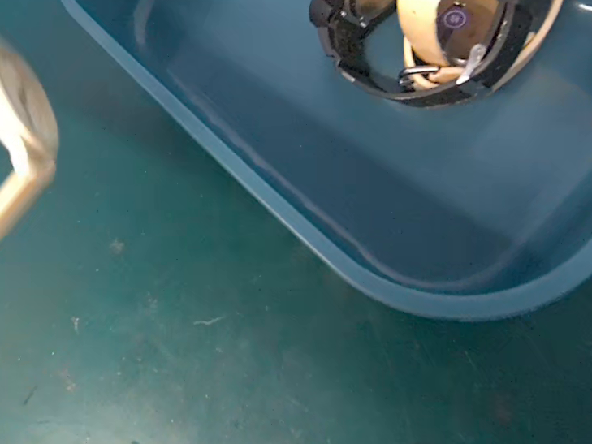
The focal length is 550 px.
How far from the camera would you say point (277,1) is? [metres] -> 0.28m
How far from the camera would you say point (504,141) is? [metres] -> 0.25m
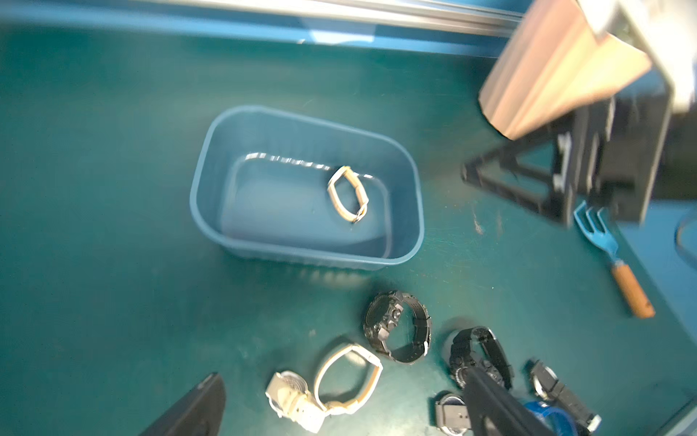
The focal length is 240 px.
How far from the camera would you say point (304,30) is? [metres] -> 0.43m
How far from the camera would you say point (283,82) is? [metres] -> 0.38m
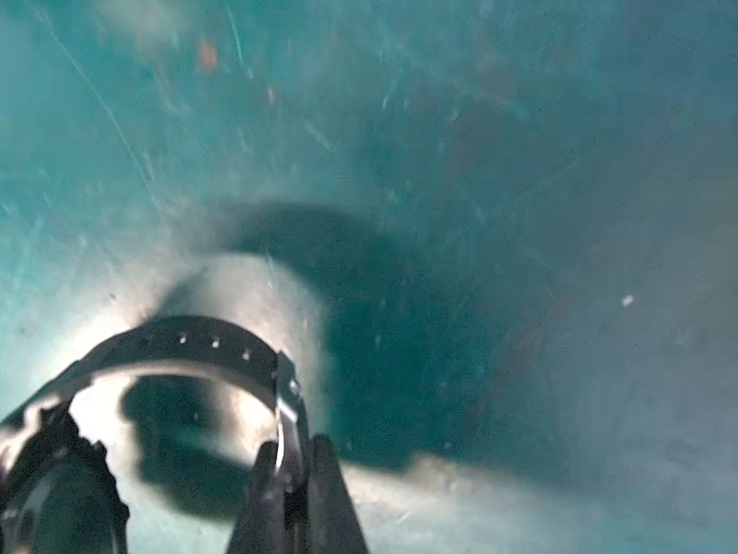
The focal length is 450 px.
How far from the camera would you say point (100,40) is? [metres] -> 0.10m
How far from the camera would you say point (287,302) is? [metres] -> 0.12m
